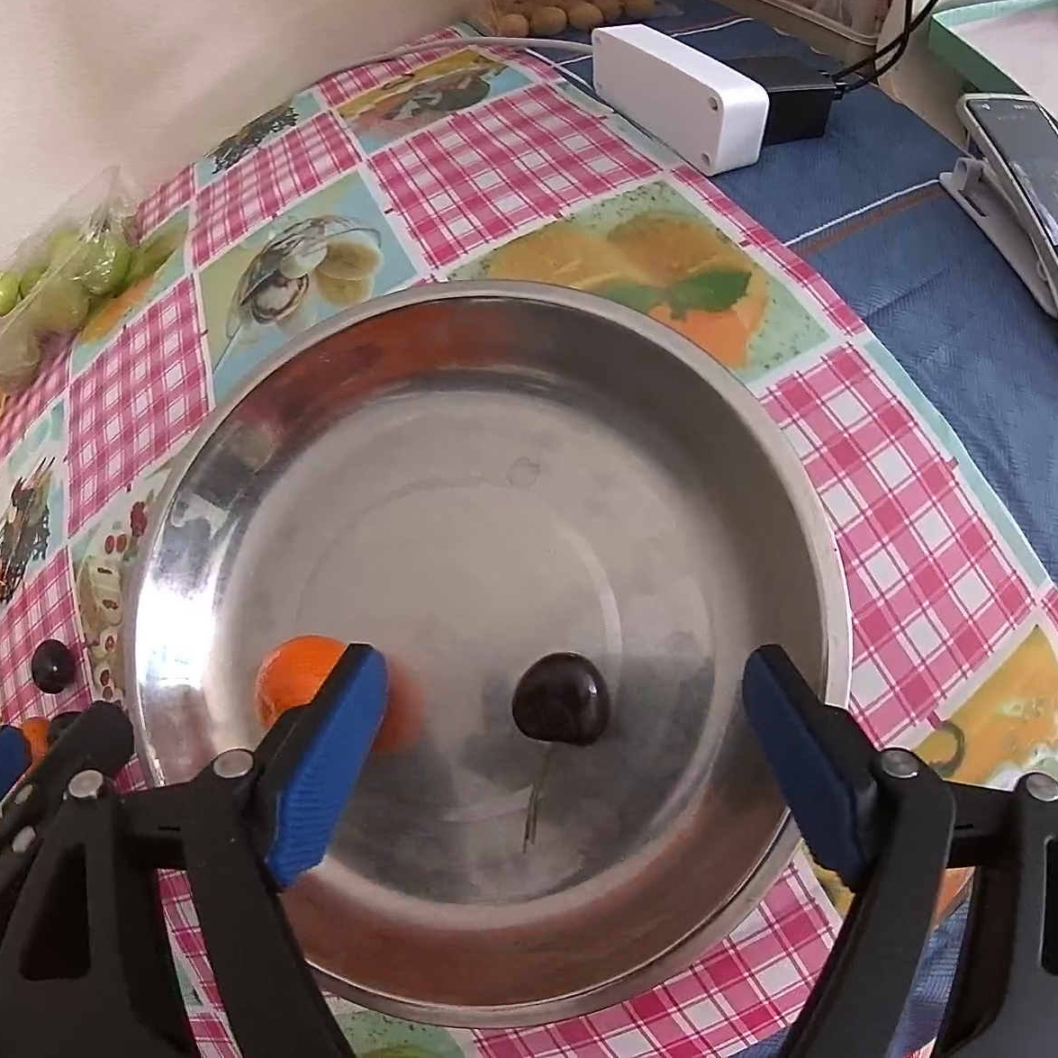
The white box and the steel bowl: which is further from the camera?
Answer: The white box is deeper.
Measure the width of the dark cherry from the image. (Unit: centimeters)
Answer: Looks like 2.6 cm.
